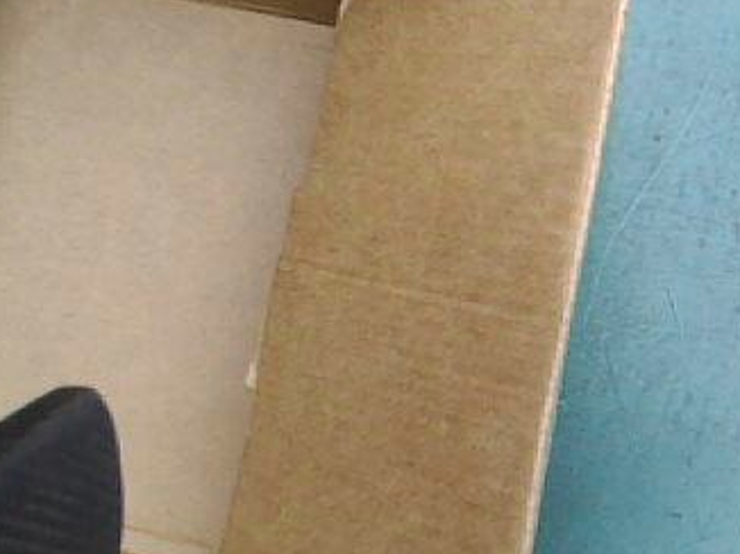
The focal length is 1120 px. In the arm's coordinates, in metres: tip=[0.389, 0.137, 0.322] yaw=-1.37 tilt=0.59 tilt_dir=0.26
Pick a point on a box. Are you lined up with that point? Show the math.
Box: pixel (253, 105)
Going straight down, the gripper lands at: (559, 449)
Gap right in the picture ≈ -0.104 m
Gap up in the picture ≈ 0.111 m
Picture right, in the arm's axes = (cos(yaw), sin(yaw)) = (cos(-1.37), sin(-1.37)) = (0.199, -0.980)
Picture up, in the arm's axes = (-sin(yaw), cos(yaw)) = (0.980, 0.199)
Move = gap right × picture right + gap up × picture up = -0.104 × (0.199, -0.980) + 0.111 × (0.980, 0.199) = (0.088, 0.124) m
New position = tip + move = (0.389, 0.137) + (0.088, 0.124) = (0.477, 0.261) m
Length of the move = √(0.088² + 0.124²) = 0.152 m
Lined up (within 0.02 m)? 0.152 ≥ 0.02, so no
